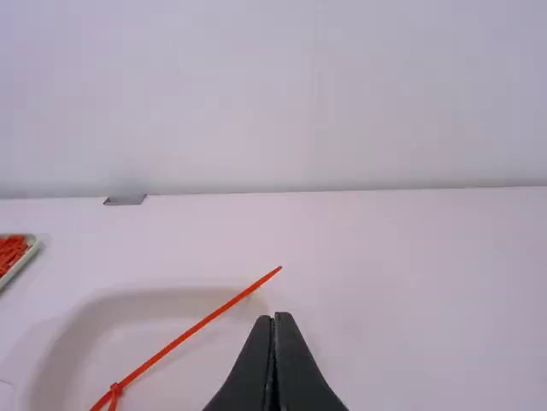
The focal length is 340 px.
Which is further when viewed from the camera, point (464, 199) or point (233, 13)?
point (464, 199)

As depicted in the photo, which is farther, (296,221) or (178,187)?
(178,187)

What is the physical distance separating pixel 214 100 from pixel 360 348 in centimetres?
40.5

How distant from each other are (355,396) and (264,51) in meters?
0.451

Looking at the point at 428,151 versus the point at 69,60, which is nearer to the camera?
the point at 69,60

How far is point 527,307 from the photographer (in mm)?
353

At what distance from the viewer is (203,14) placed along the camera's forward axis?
465 millimetres

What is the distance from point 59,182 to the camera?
58.5 centimetres

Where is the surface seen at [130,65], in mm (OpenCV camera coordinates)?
(-215, -214, 495)

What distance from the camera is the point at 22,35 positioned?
473mm

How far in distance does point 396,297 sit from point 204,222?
28.6 cm

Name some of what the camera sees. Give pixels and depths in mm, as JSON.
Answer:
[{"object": "white dish", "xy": [77, 342], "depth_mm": 297}]

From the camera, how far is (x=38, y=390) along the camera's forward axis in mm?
247

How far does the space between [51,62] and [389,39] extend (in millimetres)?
501

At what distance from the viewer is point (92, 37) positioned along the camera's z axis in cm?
47.5

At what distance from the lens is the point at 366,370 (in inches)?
11.57

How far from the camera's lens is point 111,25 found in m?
0.469

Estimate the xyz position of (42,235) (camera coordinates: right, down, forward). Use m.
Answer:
(-0.334, 0.038, 0.477)
